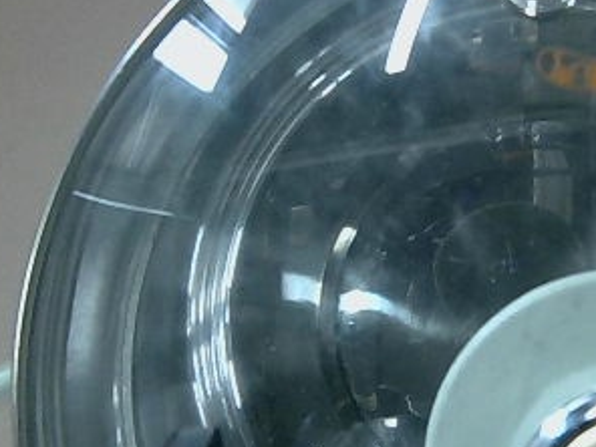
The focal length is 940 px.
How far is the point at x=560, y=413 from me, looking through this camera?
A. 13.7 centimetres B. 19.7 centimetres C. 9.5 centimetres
A
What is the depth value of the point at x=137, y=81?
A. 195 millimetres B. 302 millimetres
A
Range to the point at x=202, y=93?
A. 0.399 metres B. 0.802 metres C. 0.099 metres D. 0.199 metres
D
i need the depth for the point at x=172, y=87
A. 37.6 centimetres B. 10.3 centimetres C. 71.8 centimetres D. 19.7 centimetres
D
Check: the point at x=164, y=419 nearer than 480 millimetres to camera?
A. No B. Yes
B
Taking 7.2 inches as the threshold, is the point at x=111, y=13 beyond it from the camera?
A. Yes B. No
A
